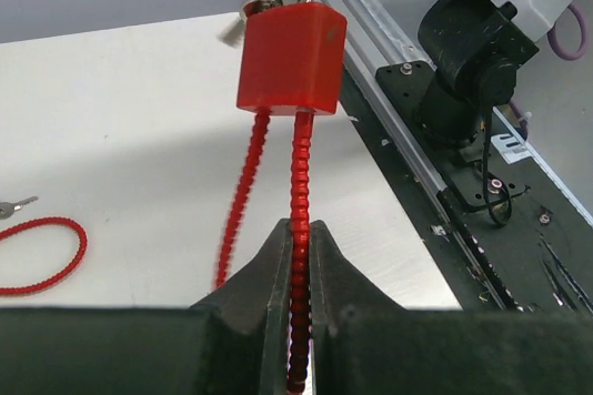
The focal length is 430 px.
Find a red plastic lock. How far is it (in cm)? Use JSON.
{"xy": [293, 46], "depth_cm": 12.3}
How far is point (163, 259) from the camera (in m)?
0.34
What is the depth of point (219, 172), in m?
0.40
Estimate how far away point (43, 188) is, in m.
0.37
